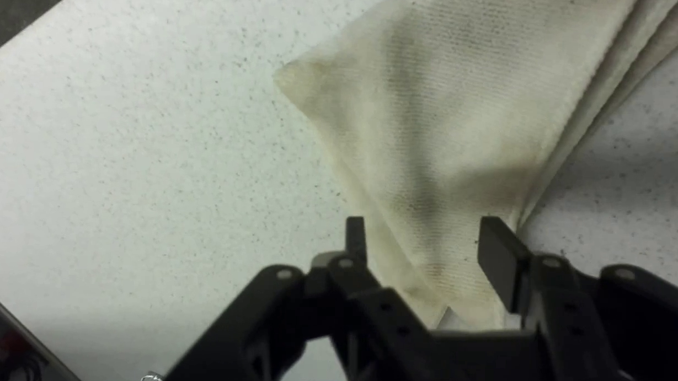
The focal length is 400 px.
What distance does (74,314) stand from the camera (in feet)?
1.586

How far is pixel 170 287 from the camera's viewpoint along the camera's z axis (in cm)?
38.0

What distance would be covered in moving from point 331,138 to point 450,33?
0.267 ft

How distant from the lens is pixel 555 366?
0.249ft

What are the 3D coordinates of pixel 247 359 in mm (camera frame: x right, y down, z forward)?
(-20, 36, 88)

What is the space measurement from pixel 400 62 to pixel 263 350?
0.137 metres

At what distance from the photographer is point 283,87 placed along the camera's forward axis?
0.214 meters

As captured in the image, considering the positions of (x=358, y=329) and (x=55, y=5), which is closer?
(x=358, y=329)

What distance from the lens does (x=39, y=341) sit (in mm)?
575

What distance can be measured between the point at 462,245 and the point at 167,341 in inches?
14.37

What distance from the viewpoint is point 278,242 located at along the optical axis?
0.962 feet

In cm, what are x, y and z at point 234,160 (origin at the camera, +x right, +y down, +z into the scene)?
(-6.8, -2.0, 26.3)

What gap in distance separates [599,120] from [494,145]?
0.143 feet

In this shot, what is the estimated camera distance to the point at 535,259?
126mm

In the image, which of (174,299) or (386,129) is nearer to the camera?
(386,129)

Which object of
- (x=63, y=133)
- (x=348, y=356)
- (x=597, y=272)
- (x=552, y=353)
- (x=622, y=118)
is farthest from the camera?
(x=63, y=133)

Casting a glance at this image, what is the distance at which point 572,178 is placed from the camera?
0.630 ft

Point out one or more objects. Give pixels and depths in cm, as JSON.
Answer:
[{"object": "towel", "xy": [459, 121], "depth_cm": 19.1}]
